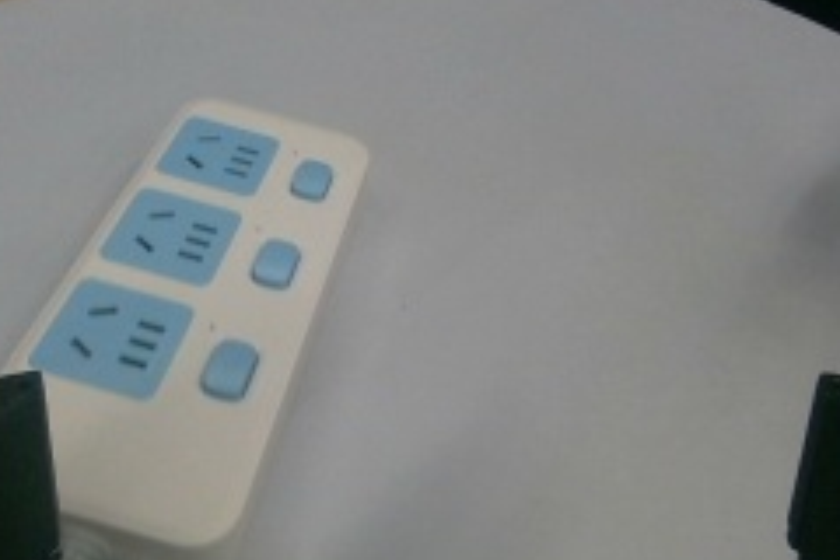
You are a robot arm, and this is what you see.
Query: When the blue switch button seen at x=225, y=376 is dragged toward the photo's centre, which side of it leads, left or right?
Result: right
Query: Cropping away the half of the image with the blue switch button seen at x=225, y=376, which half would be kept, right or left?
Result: right
